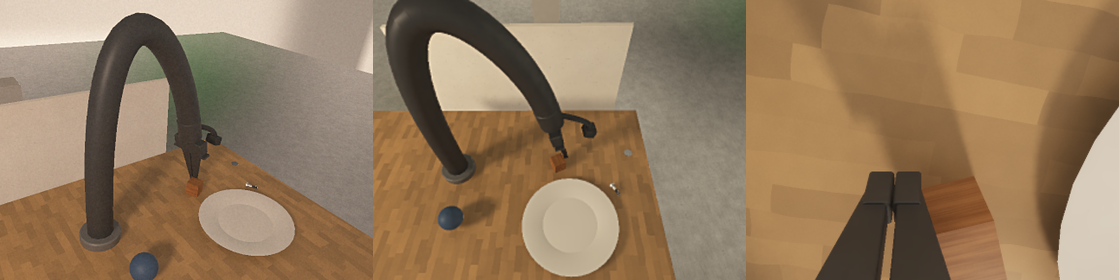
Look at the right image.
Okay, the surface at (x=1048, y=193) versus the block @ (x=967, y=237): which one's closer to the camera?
the block @ (x=967, y=237)
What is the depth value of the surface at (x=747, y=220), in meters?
around 0.133 m
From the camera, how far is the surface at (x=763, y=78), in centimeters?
around 11.2 cm
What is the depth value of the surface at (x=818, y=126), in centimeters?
around 12.0 cm
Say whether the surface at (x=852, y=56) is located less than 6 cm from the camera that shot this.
no
